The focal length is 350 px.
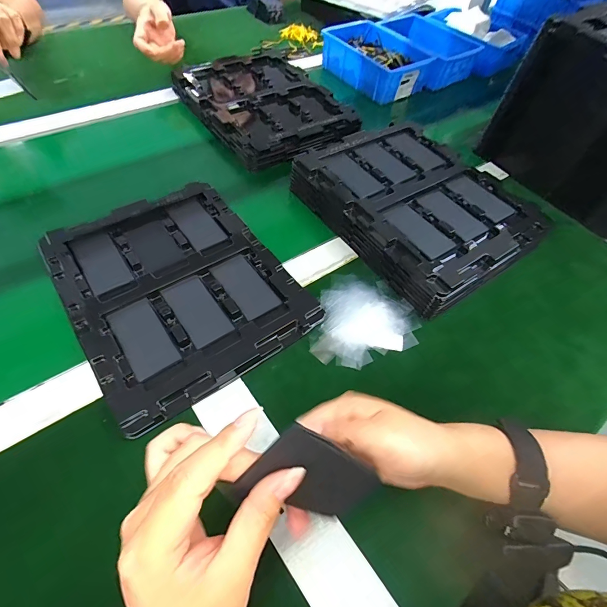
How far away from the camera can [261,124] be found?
1.842 feet

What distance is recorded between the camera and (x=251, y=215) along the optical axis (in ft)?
1.754

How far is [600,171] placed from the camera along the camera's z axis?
1.820 feet

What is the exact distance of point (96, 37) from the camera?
2.257 ft

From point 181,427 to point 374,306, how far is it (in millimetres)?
249

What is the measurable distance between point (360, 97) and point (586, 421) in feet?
2.121

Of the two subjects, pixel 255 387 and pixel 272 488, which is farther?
pixel 255 387

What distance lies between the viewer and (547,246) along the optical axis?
1.462 feet

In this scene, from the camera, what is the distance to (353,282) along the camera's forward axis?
0.419 meters

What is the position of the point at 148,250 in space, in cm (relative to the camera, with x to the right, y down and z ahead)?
(-18.4, -6.3, 41.8)

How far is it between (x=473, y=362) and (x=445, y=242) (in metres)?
0.140

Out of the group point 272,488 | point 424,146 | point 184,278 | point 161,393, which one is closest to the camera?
point 272,488

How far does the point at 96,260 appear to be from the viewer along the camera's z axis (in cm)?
40.2

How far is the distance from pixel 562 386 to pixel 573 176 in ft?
1.405

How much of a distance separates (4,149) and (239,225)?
1.363 ft

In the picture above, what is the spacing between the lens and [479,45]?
0.705m

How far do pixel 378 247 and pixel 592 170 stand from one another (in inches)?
17.27

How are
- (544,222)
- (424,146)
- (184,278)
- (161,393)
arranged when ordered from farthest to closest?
(424,146) → (544,222) → (184,278) → (161,393)

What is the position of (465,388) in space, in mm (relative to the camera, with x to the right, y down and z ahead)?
(169, 90, 368)

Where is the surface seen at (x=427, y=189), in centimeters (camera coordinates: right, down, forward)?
(16.5, -15.1, 46.6)

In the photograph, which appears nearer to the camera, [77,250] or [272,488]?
[272,488]

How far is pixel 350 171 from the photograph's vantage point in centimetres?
48.1

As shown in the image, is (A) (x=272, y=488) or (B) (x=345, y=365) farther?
(B) (x=345, y=365)
